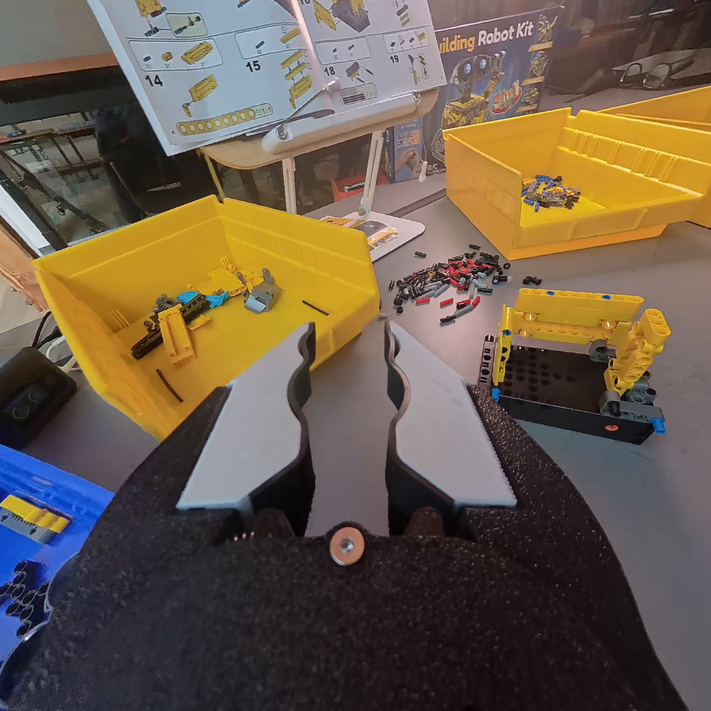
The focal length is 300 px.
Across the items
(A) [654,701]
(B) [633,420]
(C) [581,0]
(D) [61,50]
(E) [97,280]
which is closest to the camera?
(A) [654,701]

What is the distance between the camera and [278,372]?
100mm

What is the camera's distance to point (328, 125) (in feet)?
1.03

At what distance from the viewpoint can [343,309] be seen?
10.55 inches

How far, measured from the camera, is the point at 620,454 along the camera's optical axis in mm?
197

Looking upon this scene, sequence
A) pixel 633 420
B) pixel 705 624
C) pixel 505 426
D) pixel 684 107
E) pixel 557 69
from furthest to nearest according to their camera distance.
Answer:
pixel 557 69 → pixel 684 107 → pixel 633 420 → pixel 705 624 → pixel 505 426

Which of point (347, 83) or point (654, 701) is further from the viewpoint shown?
point (347, 83)

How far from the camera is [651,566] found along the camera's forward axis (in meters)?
0.16

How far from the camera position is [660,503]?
0.17m

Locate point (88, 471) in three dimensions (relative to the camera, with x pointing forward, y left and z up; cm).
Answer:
(24.3, 21.6, -9.4)

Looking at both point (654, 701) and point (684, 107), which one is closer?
point (654, 701)

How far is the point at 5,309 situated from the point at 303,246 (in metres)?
2.88

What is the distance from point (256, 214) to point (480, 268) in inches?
10.93

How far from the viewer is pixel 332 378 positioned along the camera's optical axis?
280 millimetres

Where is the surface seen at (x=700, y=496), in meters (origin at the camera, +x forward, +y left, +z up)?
(0.174, -0.201, -0.082)

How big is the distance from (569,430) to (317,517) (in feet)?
0.61

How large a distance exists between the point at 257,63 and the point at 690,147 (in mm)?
466

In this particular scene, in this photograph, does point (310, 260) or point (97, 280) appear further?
point (97, 280)

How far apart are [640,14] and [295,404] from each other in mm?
1243

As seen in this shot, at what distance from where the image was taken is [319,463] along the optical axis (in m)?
0.22

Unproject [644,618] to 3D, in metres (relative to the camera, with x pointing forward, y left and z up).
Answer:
(0.143, -0.138, -0.125)

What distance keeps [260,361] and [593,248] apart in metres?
0.45

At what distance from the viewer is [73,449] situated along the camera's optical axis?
26.1cm
